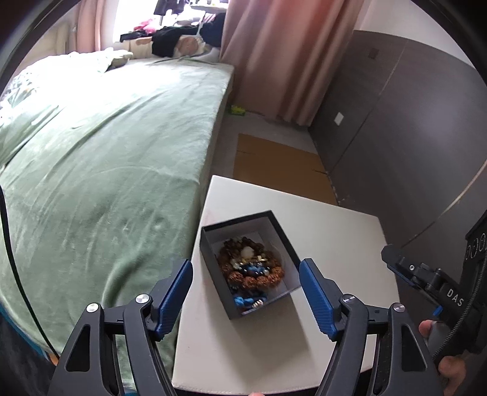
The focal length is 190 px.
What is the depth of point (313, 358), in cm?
19.7
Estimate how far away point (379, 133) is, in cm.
75.3
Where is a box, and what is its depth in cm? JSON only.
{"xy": [262, 228], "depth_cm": 28.3}
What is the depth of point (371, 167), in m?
0.817
